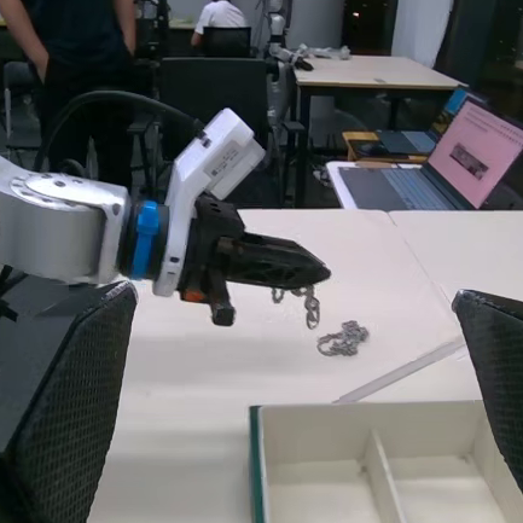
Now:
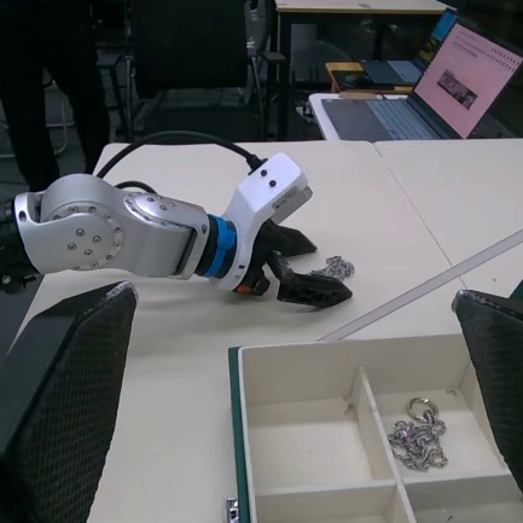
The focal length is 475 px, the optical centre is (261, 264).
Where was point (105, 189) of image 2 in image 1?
moved
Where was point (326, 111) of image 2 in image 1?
[343, 179]
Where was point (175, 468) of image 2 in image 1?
[195, 522]
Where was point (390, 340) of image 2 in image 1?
[403, 404]
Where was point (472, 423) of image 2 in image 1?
[484, 489]
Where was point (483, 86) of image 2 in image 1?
[494, 159]
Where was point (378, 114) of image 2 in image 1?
[393, 182]
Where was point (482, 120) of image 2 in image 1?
[494, 191]
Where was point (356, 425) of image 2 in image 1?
[370, 487]
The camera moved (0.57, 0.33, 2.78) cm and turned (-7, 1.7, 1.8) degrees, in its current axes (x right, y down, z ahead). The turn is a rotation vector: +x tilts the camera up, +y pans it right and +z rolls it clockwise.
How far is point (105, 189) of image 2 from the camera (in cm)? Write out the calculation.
In image 1: it moved, so can't triangulate
Depth ≈ 31.4 cm
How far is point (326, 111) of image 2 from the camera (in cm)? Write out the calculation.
In image 1: (343, 179)
Lens distortion: small
Without the rotation = (343, 179) rotated by (7, -1.7, -1.8) degrees = (327, 116)
Shift in y = 116 - 111 = 5 px, too small to triangulate
Depth ≈ 120.6 cm
